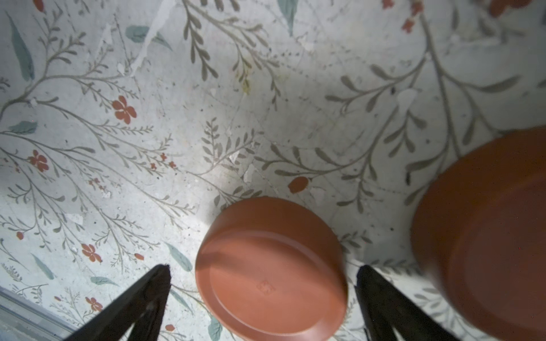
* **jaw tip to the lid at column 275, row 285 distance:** 6 millimetres
